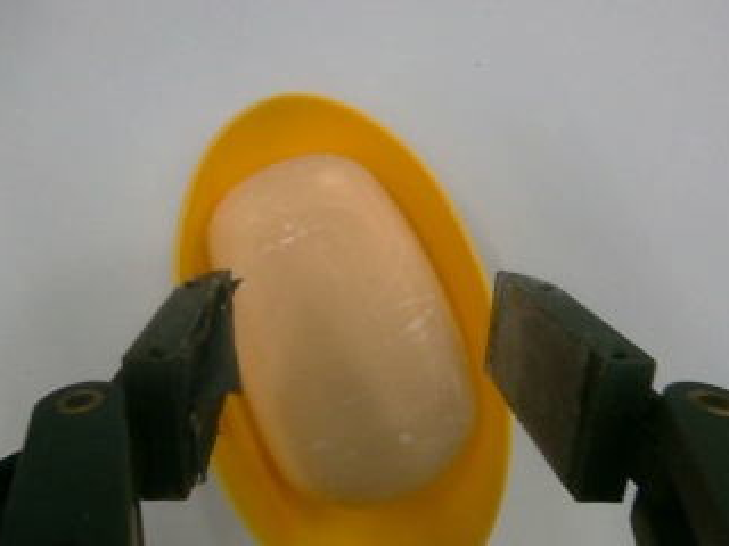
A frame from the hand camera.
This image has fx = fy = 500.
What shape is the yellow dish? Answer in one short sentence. The yellow dish is oval.
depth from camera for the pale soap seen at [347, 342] Around 14.4 centimeters.
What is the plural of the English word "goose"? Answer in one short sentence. The plural of "goose" is "geese".
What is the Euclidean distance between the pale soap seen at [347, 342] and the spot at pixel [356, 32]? Around 14.0 centimeters.
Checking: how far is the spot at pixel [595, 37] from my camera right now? Around 22.6 centimeters.
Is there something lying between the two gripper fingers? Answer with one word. Yes
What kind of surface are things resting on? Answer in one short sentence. They are resting on a plain, whitish surface.
